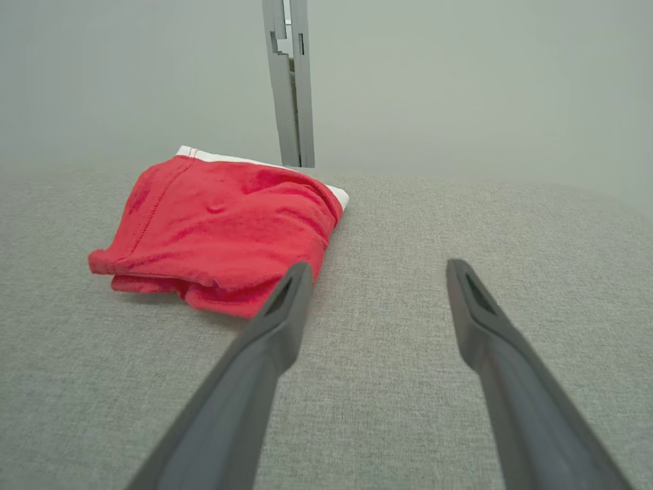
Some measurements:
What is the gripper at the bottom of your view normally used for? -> It is normally used for grasping and holding objects.
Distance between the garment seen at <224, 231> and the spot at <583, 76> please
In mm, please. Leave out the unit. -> 705
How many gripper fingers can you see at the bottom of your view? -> I can see two gripper fingers.
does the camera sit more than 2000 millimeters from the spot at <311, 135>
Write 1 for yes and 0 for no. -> 0
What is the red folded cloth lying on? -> A grey fabric-textured surface
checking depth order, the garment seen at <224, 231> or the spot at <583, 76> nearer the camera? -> garment seen at <224, 231>
